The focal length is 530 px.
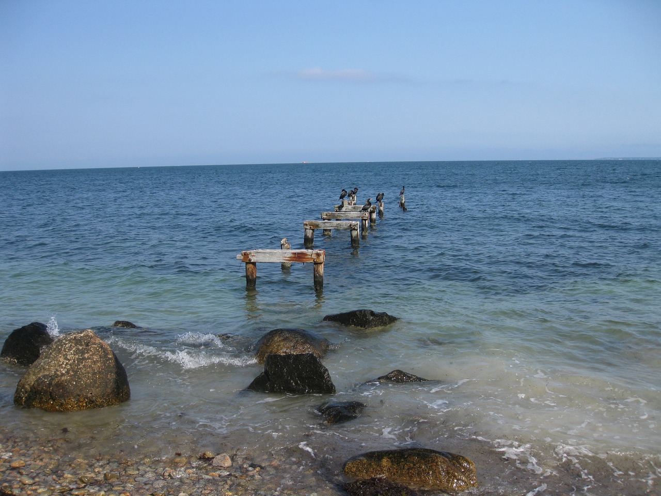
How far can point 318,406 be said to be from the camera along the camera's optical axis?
7496 millimetres

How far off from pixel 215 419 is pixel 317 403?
145 cm

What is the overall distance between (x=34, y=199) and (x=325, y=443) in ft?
178

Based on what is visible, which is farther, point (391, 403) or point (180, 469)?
point (391, 403)

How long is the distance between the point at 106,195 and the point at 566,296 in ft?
173

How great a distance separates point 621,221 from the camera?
2806cm

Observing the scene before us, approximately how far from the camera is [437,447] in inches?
250

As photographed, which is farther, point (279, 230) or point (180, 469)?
point (279, 230)

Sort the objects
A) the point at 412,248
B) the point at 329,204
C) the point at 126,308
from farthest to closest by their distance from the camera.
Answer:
the point at 329,204 > the point at 412,248 > the point at 126,308

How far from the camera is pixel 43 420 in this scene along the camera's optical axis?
6.92 m

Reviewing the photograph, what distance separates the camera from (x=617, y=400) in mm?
7824

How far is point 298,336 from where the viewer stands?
962 centimetres

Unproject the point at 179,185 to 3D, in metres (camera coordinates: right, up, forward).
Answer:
(-21.19, 8.76, 75.06)

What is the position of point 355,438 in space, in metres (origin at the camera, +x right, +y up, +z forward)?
(0.30, -2.33, 6.50)

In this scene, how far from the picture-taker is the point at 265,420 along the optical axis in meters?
7.06

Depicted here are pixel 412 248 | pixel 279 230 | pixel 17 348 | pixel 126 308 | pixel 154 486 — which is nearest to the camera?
pixel 154 486

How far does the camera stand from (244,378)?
8664 millimetres

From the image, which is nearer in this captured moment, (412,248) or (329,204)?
(412,248)

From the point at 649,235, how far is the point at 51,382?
948 inches

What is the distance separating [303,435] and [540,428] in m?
3.05

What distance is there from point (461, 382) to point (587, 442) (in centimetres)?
227

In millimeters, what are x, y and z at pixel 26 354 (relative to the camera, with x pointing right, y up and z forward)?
(-5299, -1851, 9297)

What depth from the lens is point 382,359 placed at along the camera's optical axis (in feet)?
31.6
